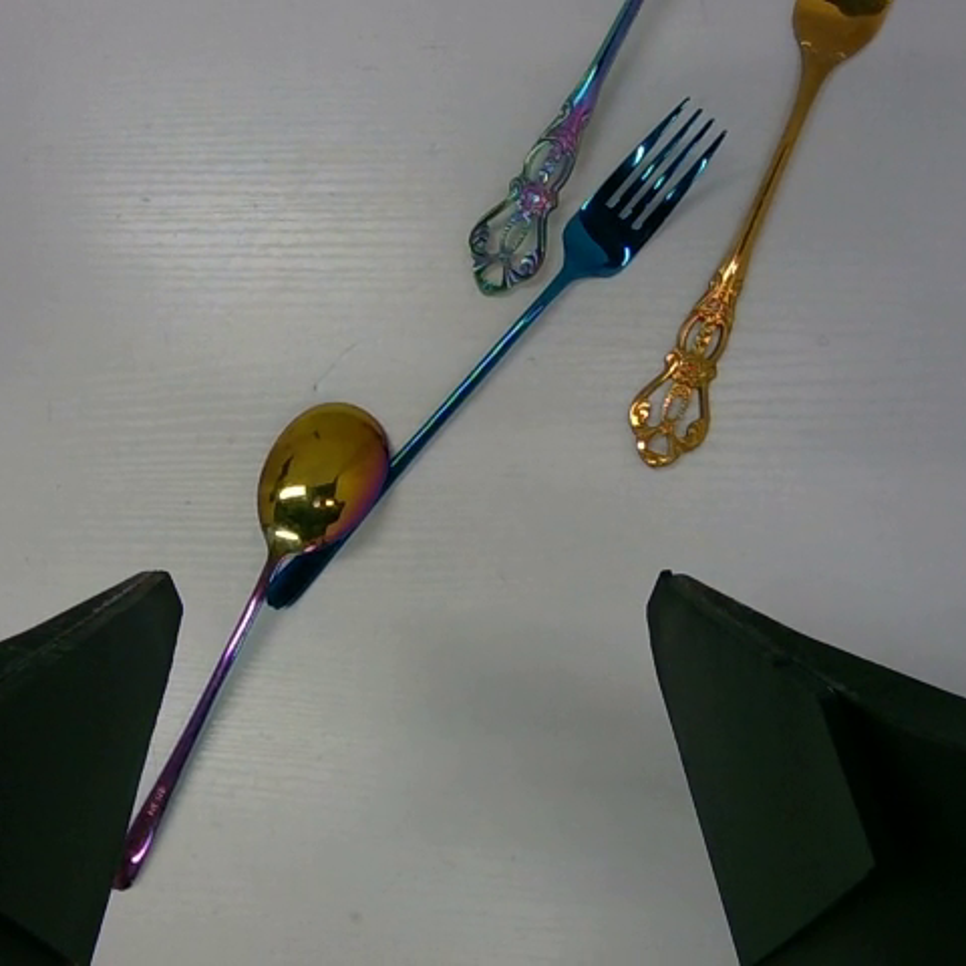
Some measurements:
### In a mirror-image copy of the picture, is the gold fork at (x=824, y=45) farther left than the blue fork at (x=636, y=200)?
yes

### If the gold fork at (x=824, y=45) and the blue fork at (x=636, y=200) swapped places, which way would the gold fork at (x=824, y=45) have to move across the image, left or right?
left

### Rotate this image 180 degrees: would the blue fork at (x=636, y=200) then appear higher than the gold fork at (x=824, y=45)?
yes

